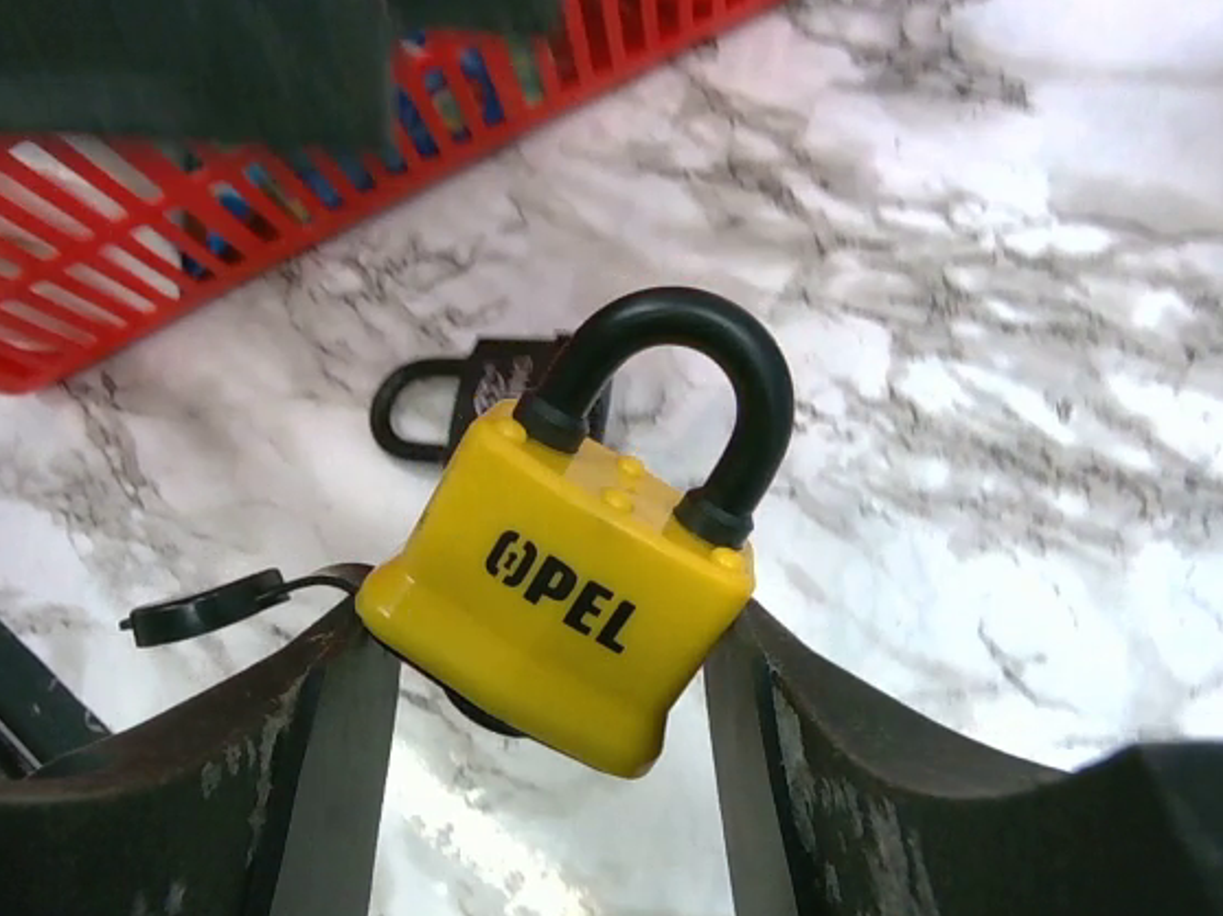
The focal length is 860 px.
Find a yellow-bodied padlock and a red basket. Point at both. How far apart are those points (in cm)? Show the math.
Yellow-bodied padlock: pixel (562, 586), depth ≈ 11.3 cm
Red basket: pixel (36, 255), depth ≈ 30.0 cm
Gap across the image ≈ 21.4 cm
Depth gap = 30.0 − 11.3 = 18.7 cm
Total distance = √(gap across the image² + depth gap²) = √(21.4² + 18.7²) = 28.4 cm
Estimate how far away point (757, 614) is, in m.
0.12
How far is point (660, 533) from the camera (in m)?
0.11
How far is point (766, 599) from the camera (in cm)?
27.7
